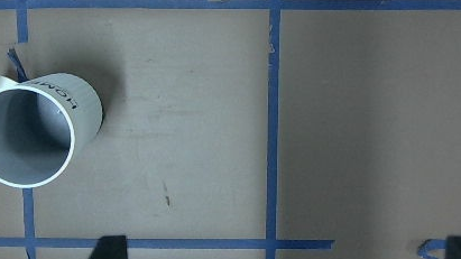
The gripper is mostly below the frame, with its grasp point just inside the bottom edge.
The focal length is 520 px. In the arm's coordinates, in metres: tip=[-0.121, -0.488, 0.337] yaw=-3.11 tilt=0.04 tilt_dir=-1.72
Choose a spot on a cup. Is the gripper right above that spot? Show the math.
Cup: pixel (30, 125)
Spot straight below the gripper: (255, 97)
Error right in the picture ≈ -0.215 m
Error up in the picture ≈ -0.022 m
Picture right, in the arm's axes = (cos(yaw), sin(yaw)) = (cos(-3.11), sin(-3.11)) = (-1.000, -0.032)
Picture up, in the arm's axes = (-sin(yaw), cos(yaw)) = (0.032, -1.000)
Move = error right × picture right + error up × picture up = -0.215 × (-1.000, -0.032) + (-0.022) × (0.032, -1.000) = (0.214, 0.029) m
Goal = tip + move = (-0.121, -0.488) + (0.214, 0.029) = (0.093, -0.459) m
Distance to move = √(0.214² + 0.029²) = 0.216 m
Lined up (within 0.02 m)? 0.216 ≥ 0.02, so no
